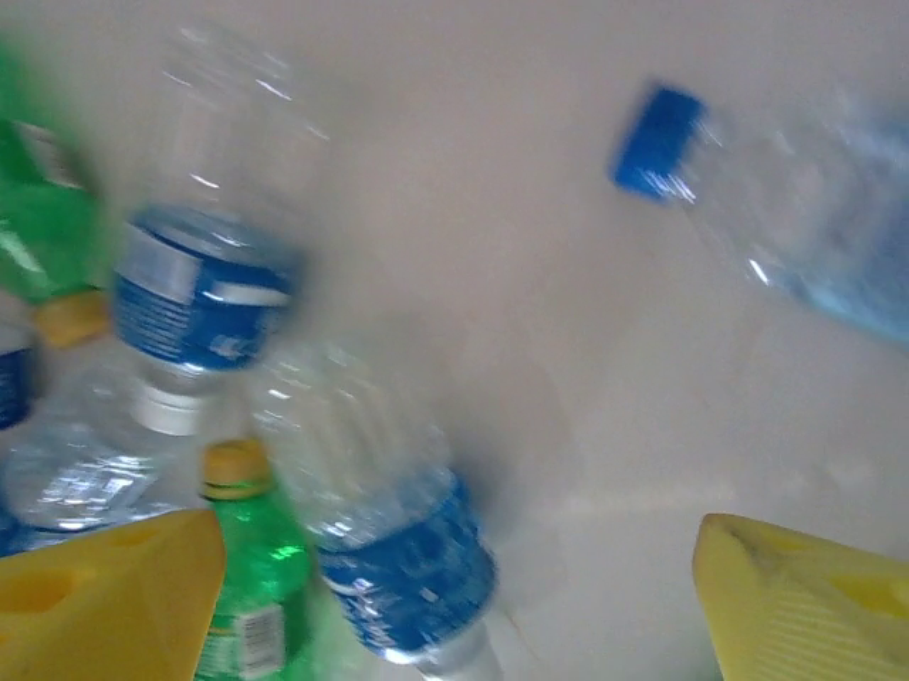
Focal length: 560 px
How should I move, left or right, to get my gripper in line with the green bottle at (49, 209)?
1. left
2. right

1.

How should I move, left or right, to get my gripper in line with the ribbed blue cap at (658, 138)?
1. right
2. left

1.

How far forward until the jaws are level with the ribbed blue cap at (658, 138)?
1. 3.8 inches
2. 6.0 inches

1.

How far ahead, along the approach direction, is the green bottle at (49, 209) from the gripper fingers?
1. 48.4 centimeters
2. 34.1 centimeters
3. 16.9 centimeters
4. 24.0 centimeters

3.

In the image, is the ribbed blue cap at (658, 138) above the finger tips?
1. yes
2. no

1.

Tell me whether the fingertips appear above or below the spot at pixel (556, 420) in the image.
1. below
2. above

1.

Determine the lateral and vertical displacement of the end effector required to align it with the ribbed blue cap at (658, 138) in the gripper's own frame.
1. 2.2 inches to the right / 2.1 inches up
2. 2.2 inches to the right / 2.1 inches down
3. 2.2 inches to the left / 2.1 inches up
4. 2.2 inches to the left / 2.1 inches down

1.

